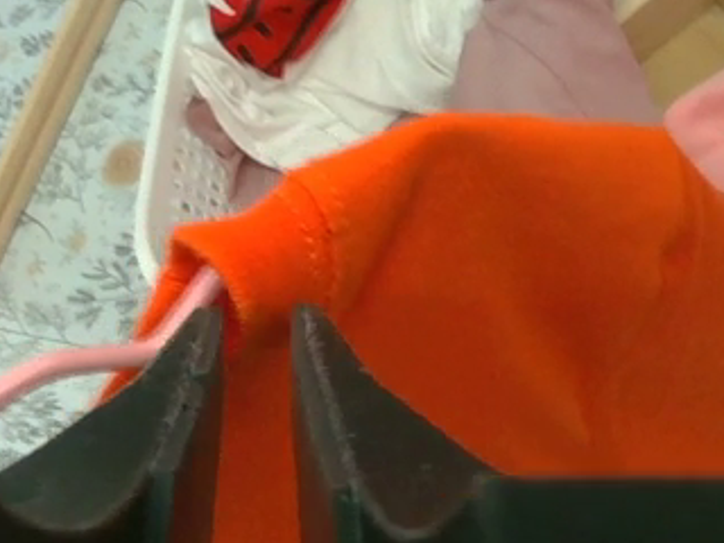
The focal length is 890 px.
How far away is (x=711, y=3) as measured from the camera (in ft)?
1.651

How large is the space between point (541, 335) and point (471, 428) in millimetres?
24

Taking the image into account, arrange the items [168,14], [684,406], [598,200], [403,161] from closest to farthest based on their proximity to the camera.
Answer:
1. [403,161]
2. [598,200]
3. [684,406]
4. [168,14]

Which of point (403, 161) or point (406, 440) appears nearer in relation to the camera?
point (406, 440)

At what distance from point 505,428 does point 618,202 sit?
0.052m

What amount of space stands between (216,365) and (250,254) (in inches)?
1.15

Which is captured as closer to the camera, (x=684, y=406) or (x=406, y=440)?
(x=406, y=440)

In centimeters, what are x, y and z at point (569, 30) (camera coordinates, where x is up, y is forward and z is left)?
(11.3, 41.9, -9.6)

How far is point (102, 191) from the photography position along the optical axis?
2.105 feet

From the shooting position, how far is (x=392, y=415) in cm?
9.9

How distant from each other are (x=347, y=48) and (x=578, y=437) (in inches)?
15.14

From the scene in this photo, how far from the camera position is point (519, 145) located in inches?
6.74

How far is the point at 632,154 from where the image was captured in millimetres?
185

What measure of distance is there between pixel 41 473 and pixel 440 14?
1.521ft

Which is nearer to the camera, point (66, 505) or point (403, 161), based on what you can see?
point (66, 505)

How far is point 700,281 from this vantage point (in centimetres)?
20.1

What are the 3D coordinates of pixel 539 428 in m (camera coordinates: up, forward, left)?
(-0.033, 0.196, -0.037)

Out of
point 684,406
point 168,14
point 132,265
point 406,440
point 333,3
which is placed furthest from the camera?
point 168,14

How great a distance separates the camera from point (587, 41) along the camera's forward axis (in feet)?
1.374

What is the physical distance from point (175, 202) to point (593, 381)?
367 millimetres

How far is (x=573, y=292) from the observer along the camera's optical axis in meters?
0.187

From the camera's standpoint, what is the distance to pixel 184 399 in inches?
3.95

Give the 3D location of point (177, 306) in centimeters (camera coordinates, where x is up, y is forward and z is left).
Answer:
(-0.6, 14.1, 3.0)
